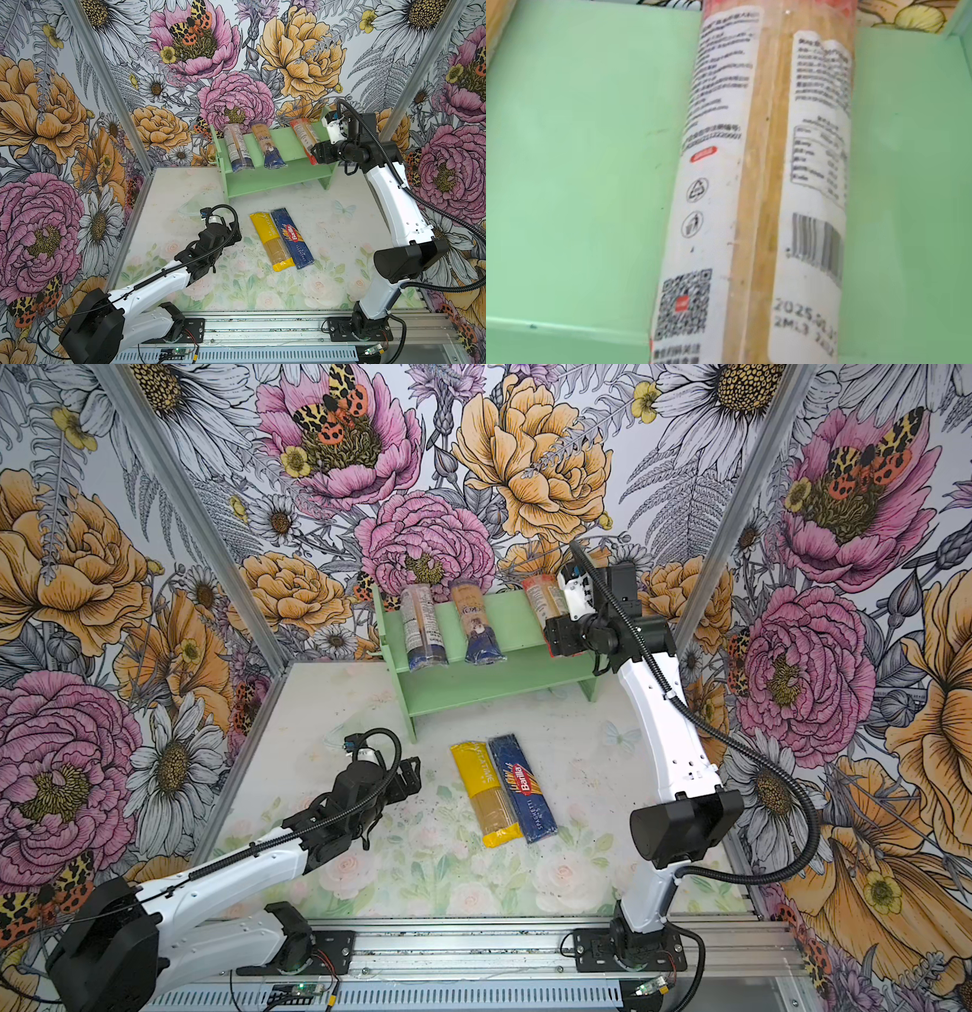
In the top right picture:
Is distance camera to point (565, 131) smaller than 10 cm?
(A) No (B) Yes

(A) No

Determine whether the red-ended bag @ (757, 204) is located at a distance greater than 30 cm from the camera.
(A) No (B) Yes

(A) No

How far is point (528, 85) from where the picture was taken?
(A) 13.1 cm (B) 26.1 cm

(B) 26.1 cm

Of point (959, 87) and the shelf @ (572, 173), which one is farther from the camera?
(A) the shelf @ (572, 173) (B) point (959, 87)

(B) point (959, 87)

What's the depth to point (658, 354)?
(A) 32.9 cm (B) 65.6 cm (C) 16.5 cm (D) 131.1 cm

(C) 16.5 cm

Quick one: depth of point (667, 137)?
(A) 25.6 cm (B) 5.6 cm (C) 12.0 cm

(A) 25.6 cm

